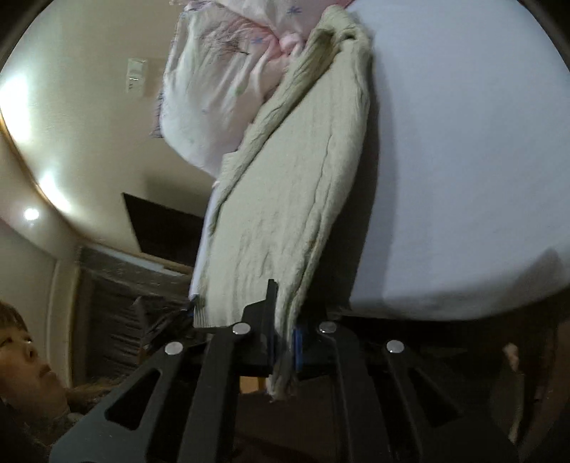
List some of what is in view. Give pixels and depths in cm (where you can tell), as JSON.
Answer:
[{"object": "sweater", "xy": [285, 185]}, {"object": "dark screen", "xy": [160, 228], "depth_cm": 124.8}]

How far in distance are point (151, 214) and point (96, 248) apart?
6.895ft

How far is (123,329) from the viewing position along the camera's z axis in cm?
238.5

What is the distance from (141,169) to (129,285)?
232.0 centimetres

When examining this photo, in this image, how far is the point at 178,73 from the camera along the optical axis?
404mm

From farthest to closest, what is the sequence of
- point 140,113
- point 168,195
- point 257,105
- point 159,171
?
point 168,195
point 159,171
point 140,113
point 257,105

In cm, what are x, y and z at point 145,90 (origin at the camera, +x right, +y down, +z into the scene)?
(-50.6, -52.8, 56.6)

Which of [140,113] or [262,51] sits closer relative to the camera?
[262,51]

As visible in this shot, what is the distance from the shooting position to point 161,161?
3.088ft

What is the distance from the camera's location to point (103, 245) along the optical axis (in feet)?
7.383

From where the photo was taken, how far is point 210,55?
0.358 meters

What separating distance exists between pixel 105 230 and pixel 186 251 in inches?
47.63

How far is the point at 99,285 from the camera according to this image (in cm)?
228.2

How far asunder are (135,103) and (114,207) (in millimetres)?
1086

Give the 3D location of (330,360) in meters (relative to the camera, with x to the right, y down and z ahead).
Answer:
(0.017, 0.044, 0.066)

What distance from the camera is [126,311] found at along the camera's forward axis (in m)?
2.441

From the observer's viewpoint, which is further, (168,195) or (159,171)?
(168,195)

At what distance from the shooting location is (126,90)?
54.0 cm
